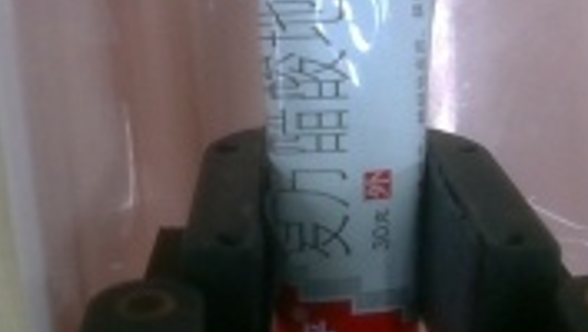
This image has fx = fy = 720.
Question: Say the depth of the surface at (490, 11). [cm]
Answer: 19.6cm.

Question: How much is the distance from the surface at (313, 134) to the surface at (423, 300) (cm)?
Answer: 2.6cm.

Question: How far is the surface at (313, 134) from where the picture was taken (cm)?
Answer: 8.5cm.

Question: please estimate depth for the surface at (230, 313)
[cm]
Answer: 7.5cm.

Question: How far does the camera sit from the surface at (496, 293) (cm)?
Answer: 7.3cm.

Question: What distance is the surface at (573, 287) from the camera at (cm)?
Answer: 7.2cm.

Question: How far into the scene is the surface at (423, 300), counting from the camera (cm)?
Answer: 9.3cm.

Question: For this image, determine the depth of the surface at (400, 210). [cm]
Answer: 8.9cm.

